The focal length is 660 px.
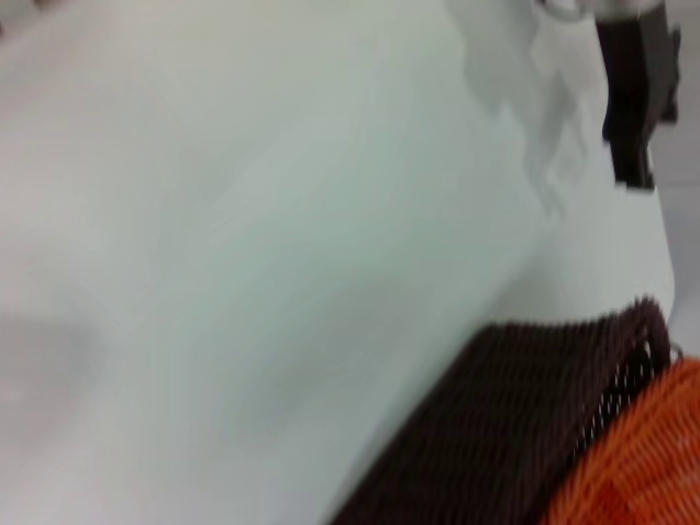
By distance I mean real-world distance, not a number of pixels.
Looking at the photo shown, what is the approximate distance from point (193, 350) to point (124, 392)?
0.106 ft

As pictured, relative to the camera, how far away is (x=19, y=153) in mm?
217

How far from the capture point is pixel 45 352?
227 mm

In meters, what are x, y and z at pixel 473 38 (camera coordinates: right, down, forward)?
(0.076, -0.138, 0.413)

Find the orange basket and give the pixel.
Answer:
(646,460)

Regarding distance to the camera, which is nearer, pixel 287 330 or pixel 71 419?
pixel 71 419

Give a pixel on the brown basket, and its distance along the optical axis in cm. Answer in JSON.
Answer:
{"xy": [514, 427], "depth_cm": 32.3}

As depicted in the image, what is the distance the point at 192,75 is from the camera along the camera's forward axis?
26.4 centimetres

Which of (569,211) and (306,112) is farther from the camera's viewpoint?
(569,211)

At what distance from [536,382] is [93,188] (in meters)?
0.231

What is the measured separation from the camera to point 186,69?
26.2 cm

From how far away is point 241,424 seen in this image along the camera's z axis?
292mm

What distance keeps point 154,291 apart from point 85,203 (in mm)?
42

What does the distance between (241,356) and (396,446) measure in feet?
0.390

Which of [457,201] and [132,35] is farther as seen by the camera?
[457,201]

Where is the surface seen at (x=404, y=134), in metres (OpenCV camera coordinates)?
(0.030, -0.071, 0.367)

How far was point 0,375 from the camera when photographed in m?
0.216

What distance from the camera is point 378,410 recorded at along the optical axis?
1.190ft

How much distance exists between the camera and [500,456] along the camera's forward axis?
312 mm
